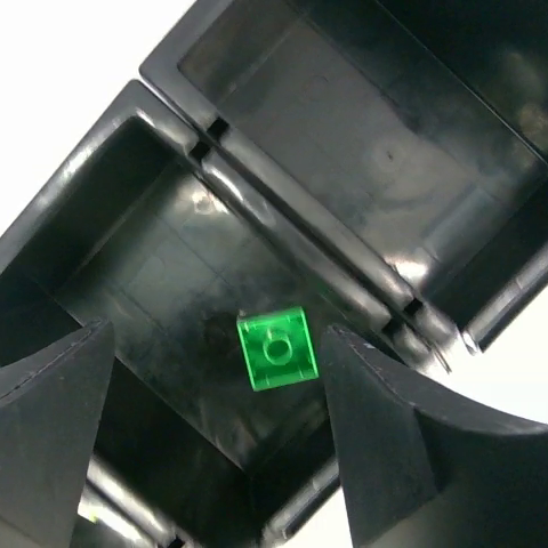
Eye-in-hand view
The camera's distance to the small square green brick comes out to 20.8 cm.
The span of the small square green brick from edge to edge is 3.2 cm.
